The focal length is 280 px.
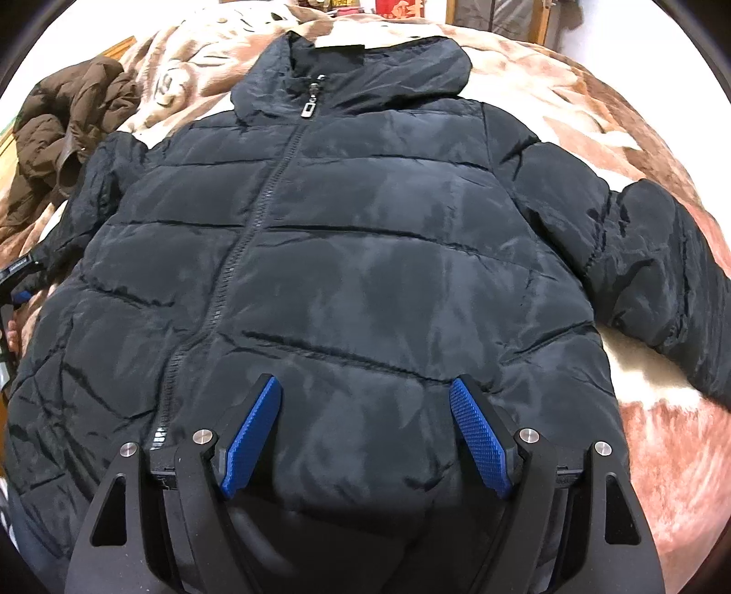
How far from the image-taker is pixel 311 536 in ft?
0.29

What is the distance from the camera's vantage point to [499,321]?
133 mm

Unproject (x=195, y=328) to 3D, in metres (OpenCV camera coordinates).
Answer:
(-0.101, 0.013, 0.147)

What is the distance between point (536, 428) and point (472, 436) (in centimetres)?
4.2

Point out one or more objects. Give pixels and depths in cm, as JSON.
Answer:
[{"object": "black puffer jacket", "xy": [346, 256], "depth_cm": 15.7}]

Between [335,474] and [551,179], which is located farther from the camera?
[551,179]

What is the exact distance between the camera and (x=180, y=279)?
164 millimetres

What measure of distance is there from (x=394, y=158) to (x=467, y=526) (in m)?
0.24

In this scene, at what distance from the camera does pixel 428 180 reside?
0.593ft

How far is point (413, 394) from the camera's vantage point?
0.388ft

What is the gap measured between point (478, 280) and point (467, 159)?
0.369 feet

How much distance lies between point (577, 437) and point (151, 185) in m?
0.39

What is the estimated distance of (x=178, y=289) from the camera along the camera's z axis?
16.0cm

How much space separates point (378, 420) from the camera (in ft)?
0.37

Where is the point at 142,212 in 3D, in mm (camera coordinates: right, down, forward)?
(-213, -91, 197)

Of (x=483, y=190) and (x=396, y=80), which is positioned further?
(x=396, y=80)

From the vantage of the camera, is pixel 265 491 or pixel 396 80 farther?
pixel 396 80

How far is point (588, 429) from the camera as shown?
0.306ft
